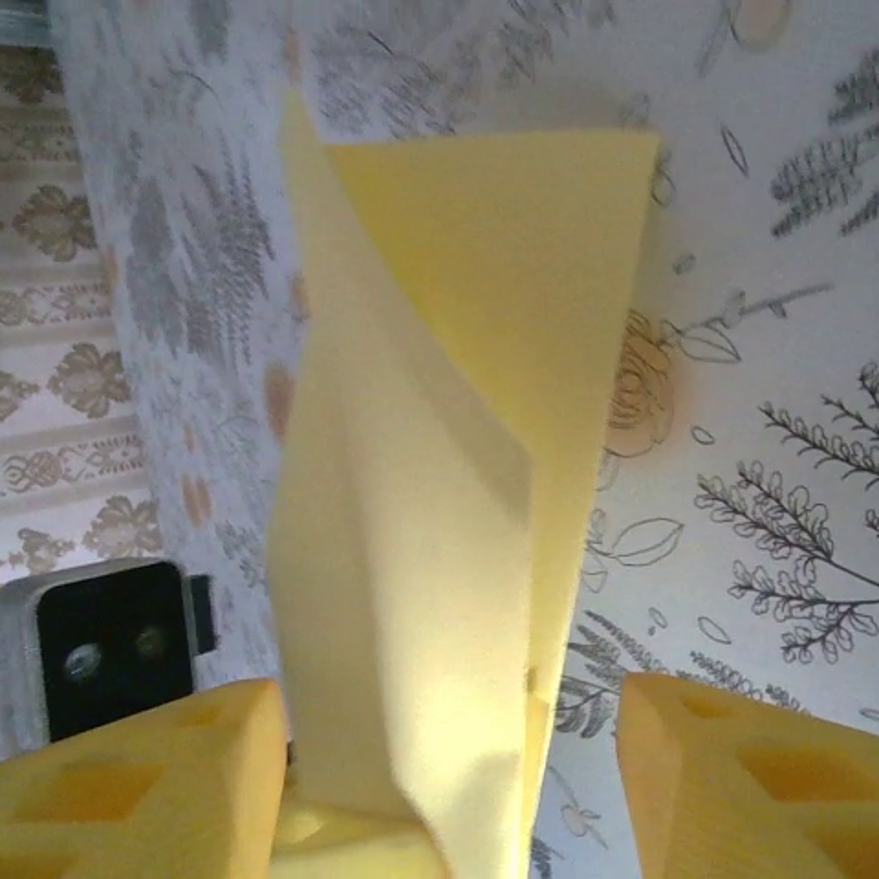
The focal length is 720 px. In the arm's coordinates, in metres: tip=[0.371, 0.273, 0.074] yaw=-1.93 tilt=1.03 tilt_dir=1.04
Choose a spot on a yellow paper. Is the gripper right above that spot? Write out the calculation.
Yellow paper: pixel (467, 260)
Where the gripper would land: (748, 585)
Error right in the image ≈ -0.044 m
Error up in the image ≈ 0.054 m
Image right, in the arm's axes = (cos(yaw), sin(yaw)) = (cos(-1.93), sin(-1.93)) = (-0.352, -0.936)
Image up, in the arm's axes = (-sin(yaw), cos(yaw)) = (0.936, -0.352)
Move = error right * image right + error up * image up = -0.044 * (-0.352, -0.936) + 0.054 * (0.936, -0.352) = (0.066, 0.022) m
New position = tip + move = (0.371, 0.273) + (0.066, 0.022) = (0.437, 0.295) m
Distance to move = sqrt(0.066^2 + 0.022^2) = 0.070 m
Lined up (within 0.02 m)? 0.070 >= 0.02, so no
